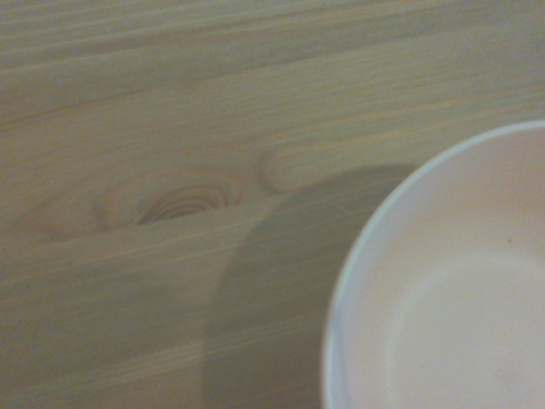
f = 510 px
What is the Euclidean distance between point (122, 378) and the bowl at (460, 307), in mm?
approximately 103 mm

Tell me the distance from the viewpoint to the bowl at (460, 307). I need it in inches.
approximately 6.2 in

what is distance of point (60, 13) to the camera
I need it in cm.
approximately 18.0 cm

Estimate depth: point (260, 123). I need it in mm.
approximately 175 mm

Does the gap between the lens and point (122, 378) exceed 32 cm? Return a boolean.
false

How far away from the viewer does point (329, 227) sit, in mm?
approximately 168 mm

